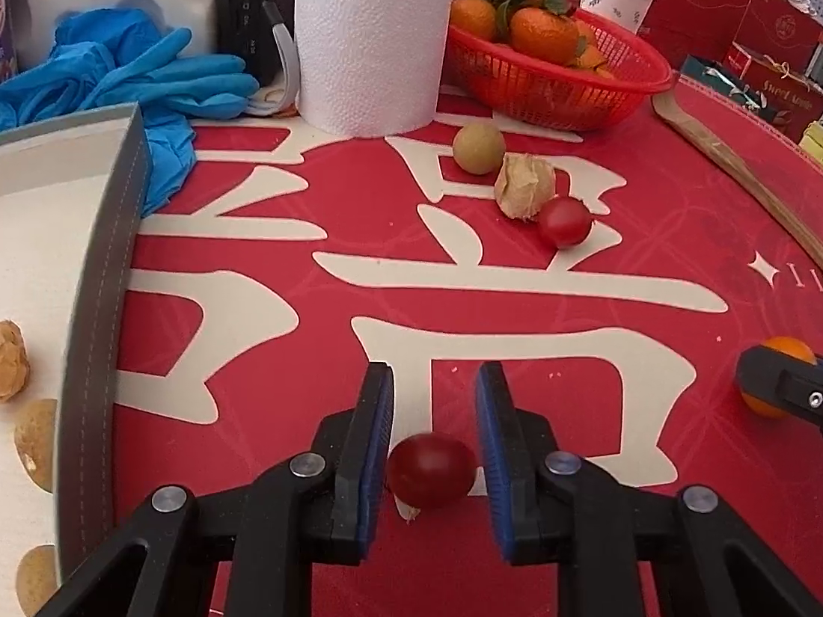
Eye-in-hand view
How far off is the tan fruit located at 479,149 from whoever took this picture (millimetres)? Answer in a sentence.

The tan fruit located at 479,149 appears at a camera distance of 206 millimetres.

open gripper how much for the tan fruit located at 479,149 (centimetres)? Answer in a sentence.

A grasp on the tan fruit located at 479,149 requires a jaw opening of about 2.4 centimetres.

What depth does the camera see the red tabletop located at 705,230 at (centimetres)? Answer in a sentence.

Looking through the camera, the red tabletop located at 705,230 is about 22.6 centimetres away.

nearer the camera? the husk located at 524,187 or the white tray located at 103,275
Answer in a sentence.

Checking the husk located at 524,187 against the white tray located at 103,275, the one with less depth is the white tray.

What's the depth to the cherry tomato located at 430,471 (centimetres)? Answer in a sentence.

The z-distance from the camera to the cherry tomato located at 430,471 is 10.6 centimetres.

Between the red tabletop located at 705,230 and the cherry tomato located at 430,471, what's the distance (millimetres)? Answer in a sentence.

The distance of the red tabletop located at 705,230 from the cherry tomato located at 430,471 is about 209 millimetres.

